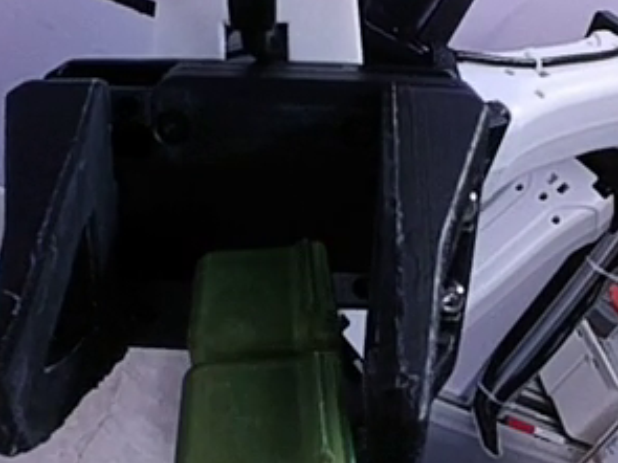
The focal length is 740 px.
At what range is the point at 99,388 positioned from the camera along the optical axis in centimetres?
53.3

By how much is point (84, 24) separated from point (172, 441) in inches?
13.20

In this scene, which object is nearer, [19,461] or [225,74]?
[225,74]

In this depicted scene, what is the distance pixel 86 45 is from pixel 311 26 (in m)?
0.47

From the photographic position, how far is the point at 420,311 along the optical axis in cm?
10.2

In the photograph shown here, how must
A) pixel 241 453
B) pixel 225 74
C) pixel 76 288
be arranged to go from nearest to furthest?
pixel 241 453 → pixel 76 288 → pixel 225 74

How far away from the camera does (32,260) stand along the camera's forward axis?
0.11m

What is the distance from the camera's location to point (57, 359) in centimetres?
11.4

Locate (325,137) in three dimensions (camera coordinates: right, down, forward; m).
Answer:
(0.003, -0.019, 0.146)

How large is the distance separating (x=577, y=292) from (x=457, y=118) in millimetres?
608

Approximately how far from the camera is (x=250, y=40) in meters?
0.16

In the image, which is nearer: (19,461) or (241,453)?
(241,453)

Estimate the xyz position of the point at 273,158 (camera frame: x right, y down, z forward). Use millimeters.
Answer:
(-7, -15, 147)

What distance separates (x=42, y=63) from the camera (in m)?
0.58

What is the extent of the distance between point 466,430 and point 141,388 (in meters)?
0.35

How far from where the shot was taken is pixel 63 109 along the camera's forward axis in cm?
13.8

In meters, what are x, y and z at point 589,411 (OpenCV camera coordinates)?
(0.322, 0.205, 0.791)

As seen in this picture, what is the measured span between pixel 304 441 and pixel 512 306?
0.67m

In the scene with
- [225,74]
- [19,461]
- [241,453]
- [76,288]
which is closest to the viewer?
[241,453]

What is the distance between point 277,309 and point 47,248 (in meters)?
0.04

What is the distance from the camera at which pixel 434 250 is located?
111 mm

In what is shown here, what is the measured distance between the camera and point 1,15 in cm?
55.6

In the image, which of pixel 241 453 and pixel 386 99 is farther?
pixel 386 99
